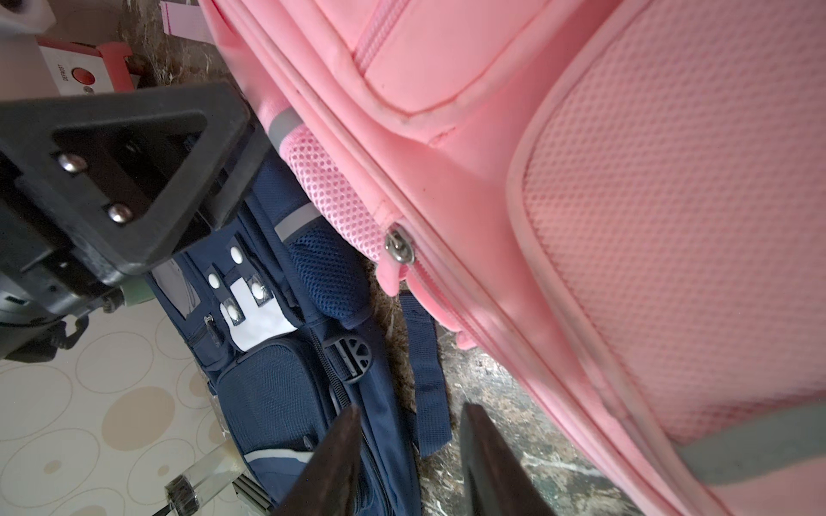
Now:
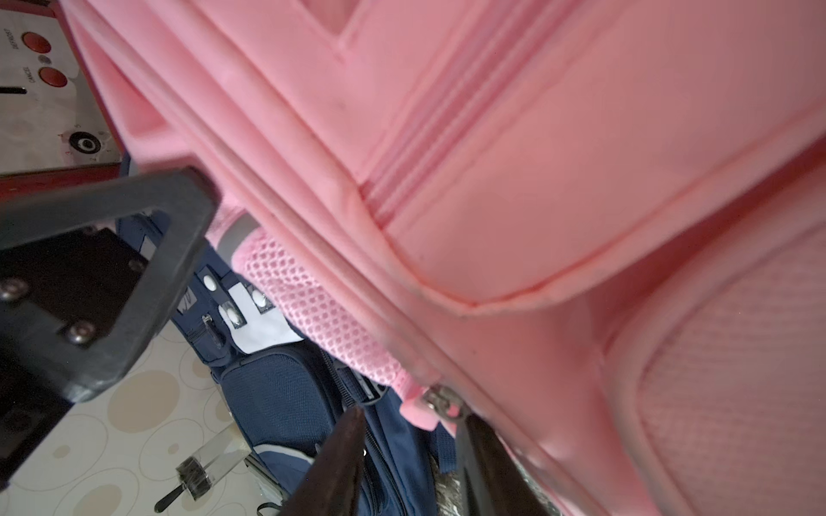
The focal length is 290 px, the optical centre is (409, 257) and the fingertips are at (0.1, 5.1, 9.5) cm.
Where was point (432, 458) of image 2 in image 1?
[415, 448]
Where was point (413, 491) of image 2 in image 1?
[395, 478]
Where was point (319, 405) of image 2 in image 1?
[309, 395]
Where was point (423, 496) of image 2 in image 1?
[405, 485]
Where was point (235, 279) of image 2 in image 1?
[237, 274]
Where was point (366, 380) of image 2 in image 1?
[350, 356]
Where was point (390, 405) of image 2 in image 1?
[371, 381]
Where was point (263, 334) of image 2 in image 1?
[259, 328]
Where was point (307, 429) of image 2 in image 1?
[297, 425]
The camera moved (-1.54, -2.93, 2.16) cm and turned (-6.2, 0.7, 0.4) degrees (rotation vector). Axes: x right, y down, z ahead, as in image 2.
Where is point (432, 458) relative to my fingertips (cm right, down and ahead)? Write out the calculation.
In image 1: (415, 448)
Lens distortion: small
Corrected for the turn = (415, 448) rotated by (6.2, -0.7, -0.4) degrees = (412, 406)
Shift in y = 406 − 458 = -52 px
Pixels from centre = 406 − 257 = 149 px
Depth = (focal length × move down − pixels from centre × move ahead) / shift = (290 × (-2.93) − 149 × 2.16) / (-52) = (-849.7 − 321.84) / (-52) = -1171.54 / (-52) = 22.5 cm
Right of the camera ≈ 1.8 cm
Down from the camera ≈ 14.6 cm
Offset = (right, down, depth) − fingertips = (1.8, 14.6, 22.5) − (0.1, 5.1, 9.5) = (1.7, 9.5, 13.0) cm
If I closed now, would that point be between the fingertips? no
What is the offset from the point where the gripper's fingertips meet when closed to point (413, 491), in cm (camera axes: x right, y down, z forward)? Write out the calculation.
In image 1: (395, 478)
Lens distortion: small
Corrected for the turn = (395, 478) rotated by (6.2, -0.7, -0.4) degrees = (394, 432)
Shift in y = 432 − 491 = -59 px
Pixels from centre = 432 − 257 = 175 px
Depth = (focal length × move down − pixels from centre × move ahead) / shift = (290 × (-2.93) − 175 × 2.16) / (-59) = (-849.7 − 378) / (-59) = -1227.7 / (-59) = 20.8 cm
Right of the camera ≈ 0.3 cm
Down from the camera ≈ 15.7 cm
Offset = (right, down, depth) − fingertips = (0.3, 15.7, 20.8) − (0.1, 5.1, 9.5) = (0.2, 10.6, 11.3) cm
If I closed now, would that point be between the fingertips? no
